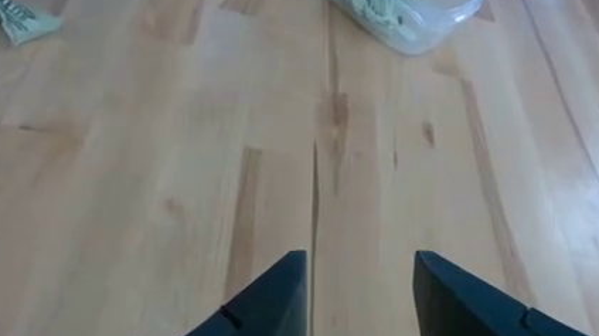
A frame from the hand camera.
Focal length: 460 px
Relative to the end effector, the green-and-white packet near (26, 23) falls on the left.
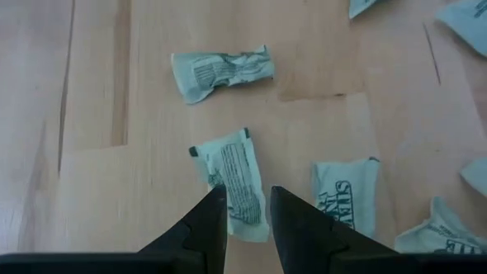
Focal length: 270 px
Relative to the end effector, the green-and-white packet near (224, 157) falls on the left.
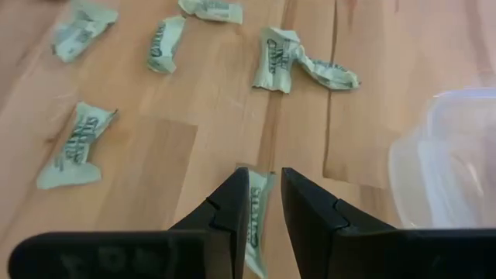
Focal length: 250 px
Relative to the end effector, the pale green sweetener packet near (67, 170) falls on the left.
